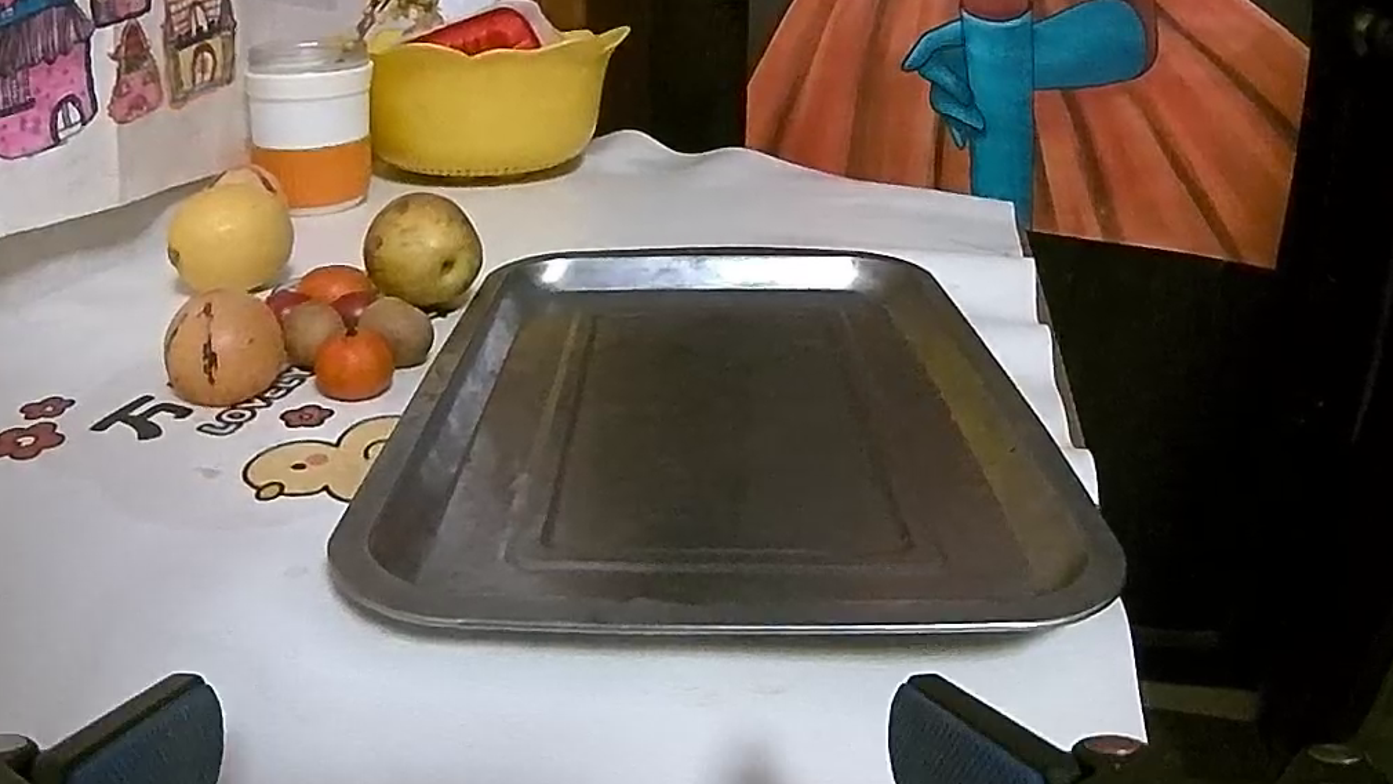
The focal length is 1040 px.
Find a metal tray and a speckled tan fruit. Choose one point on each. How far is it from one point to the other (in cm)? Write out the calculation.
Metal tray: at (723, 588), depth ≈ 25.7 cm
Speckled tan fruit: at (225, 347), depth ≈ 35.3 cm
Gap in the image plane ≈ 17.4 cm
Depth gap = 35.3 - 25.7 = 9.6 cm
Distance = √(gap in the image plane² + depth gap²) = √(17.4² + 9.6²) = 19.9 cm
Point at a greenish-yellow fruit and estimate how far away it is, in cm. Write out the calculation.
Location: (422, 250)
Edges: (368, 227), (479, 272)
Apparent span = √((479 - 368)² + (272 - 227)²) = 120 px
Physical span ≈ 5.3 cm
Distance from the camera = focal length × physical span / apparent span = 1040 × 5.3 / 120 = 45.9 cm
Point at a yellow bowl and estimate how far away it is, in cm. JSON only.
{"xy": [495, 105], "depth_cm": 65.0}
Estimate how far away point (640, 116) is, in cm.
99.8
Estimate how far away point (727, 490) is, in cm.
30.7
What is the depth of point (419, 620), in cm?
23.3
